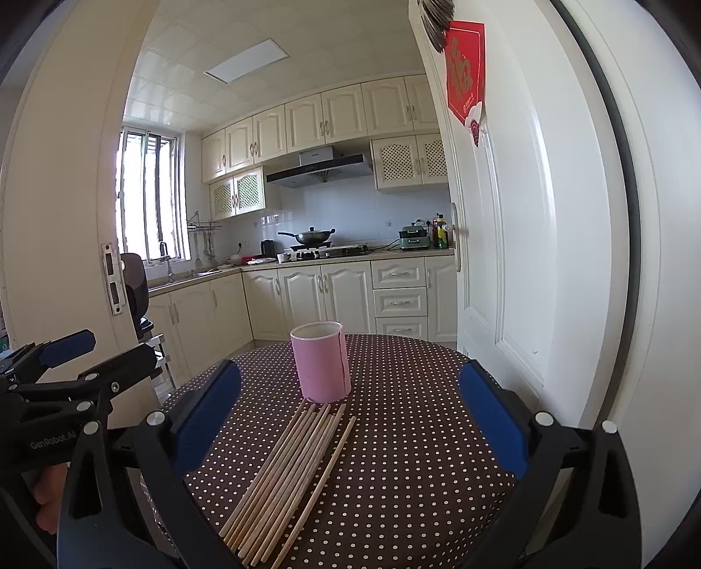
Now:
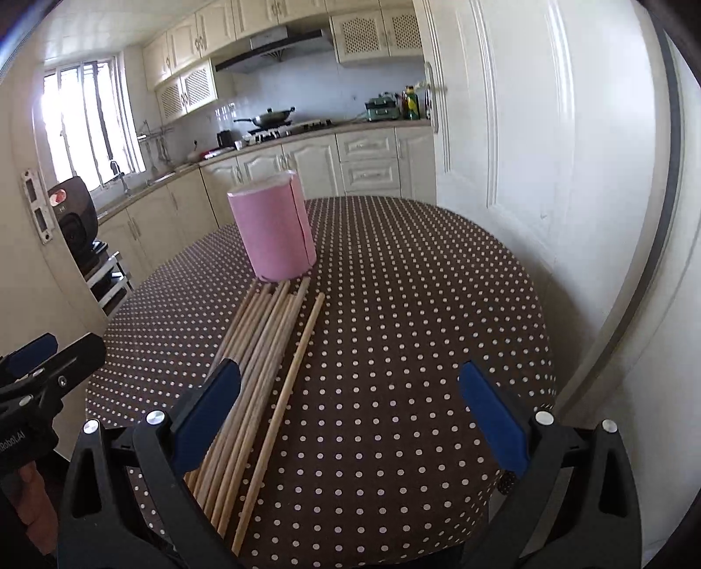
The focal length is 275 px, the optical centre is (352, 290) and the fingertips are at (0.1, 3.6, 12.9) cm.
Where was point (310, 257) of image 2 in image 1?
[346, 388]
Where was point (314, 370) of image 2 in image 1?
[344, 472]
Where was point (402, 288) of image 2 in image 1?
[419, 419]
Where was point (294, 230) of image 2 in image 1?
[337, 367]
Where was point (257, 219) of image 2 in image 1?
[310, 356]
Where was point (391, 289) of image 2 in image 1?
[413, 421]
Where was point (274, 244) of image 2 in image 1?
[321, 375]
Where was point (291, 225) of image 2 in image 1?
[335, 363]
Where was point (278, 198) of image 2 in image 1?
[328, 344]
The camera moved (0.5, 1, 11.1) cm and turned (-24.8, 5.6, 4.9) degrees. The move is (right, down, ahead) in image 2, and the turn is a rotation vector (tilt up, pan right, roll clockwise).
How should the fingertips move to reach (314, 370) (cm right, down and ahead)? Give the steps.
In image 1: (344, 472)
Lens distortion: too large to triangulate
Depth by eye ≈ 21.6 cm
Right of the camera ≈ -3.1 cm
Down from the camera ≈ 6.5 cm
Offset = (right, down, depth) - fingertips = (-3.1, 6.5, 21.6) - (0.1, 3.6, 12.9) = (-3.2, 2.9, 8.7) cm
Would closing now pinch that exact spot? no
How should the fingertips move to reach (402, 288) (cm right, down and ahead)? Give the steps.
In image 1: (419, 419)
Lens distortion: too large to triangulate
Depth by eye ≈ 28.3 cm
Right of the camera = (x - centre x) · depth / focal length = (402 - 352) · 28.3 / 275 = 5.1 cm
Down from the camera = (y - centre y) · depth / focal length = (288 - 290) · 28.3 / 275 = -0.2 cm
Offset = (right, down, depth) - fingertips = (5.1, -0.2, 28.3) - (0.1, 3.6, 12.9) = (5.0, -3.8, 15.4) cm
Would closing now pinch that exact spot? no
